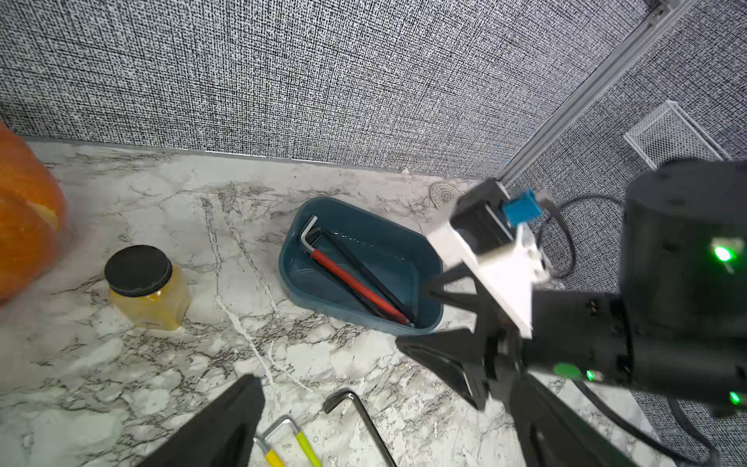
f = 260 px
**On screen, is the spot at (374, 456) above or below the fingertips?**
below

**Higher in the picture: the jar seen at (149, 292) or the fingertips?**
the jar seen at (149, 292)

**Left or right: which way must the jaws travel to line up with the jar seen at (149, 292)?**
left

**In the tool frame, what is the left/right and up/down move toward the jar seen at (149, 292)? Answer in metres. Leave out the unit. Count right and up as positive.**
-0.202, -0.054

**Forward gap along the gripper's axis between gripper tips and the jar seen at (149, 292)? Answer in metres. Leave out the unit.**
0.120

